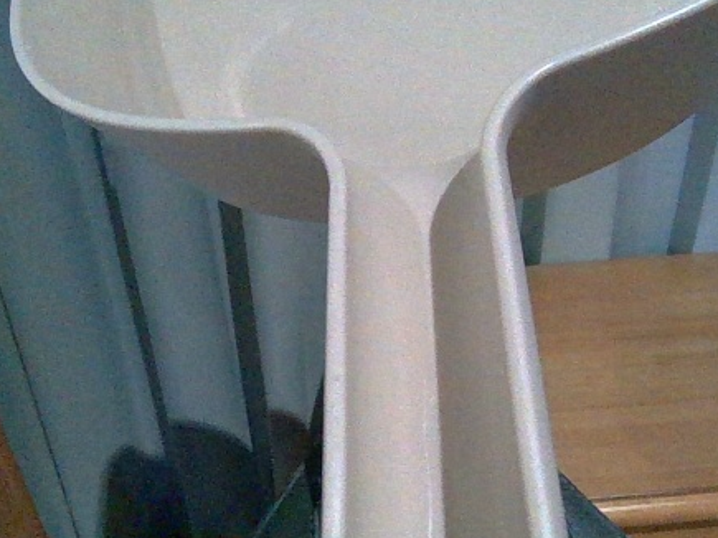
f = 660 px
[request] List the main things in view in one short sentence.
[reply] A large pale beige plastic scoop-like object with a channelled handle, blue-grey hanging folds that look like a curtain, and a brown wooden surface are in view.
[request] How far is the surface at (78, 382) from me, looking through this camera, in metres?
[reply] 0.840 metres
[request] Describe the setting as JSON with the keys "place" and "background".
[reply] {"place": "indoors", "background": "blue-grey curtain-like folds and a brown wooden surface"}
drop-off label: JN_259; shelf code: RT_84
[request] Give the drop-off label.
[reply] JN_259
[request] How far is the beige-pink dustpan located at (425, 416) from me, looking through this camera, in metres?
[reply] 0.103 metres
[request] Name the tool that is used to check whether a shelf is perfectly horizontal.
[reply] A spirit level
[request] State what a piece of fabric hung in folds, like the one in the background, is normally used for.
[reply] Covering a window or blocking light
